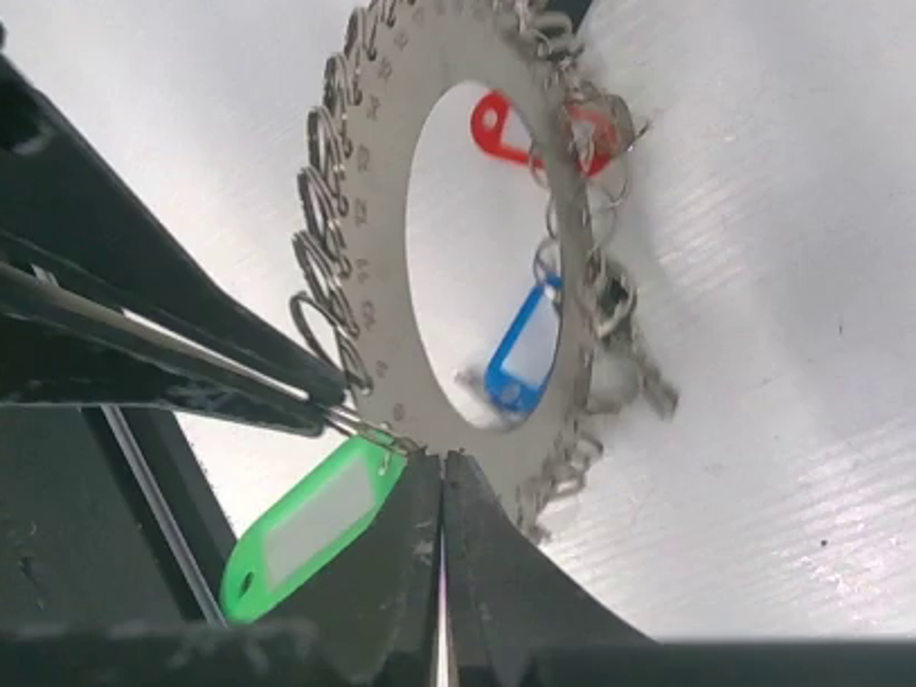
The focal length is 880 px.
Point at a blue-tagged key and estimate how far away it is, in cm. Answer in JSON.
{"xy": [521, 368], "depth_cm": 29.1}
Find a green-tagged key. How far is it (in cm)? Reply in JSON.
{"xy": [336, 503], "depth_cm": 15.8}
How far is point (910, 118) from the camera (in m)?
0.246
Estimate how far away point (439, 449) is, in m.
0.181
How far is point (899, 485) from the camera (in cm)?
25.6
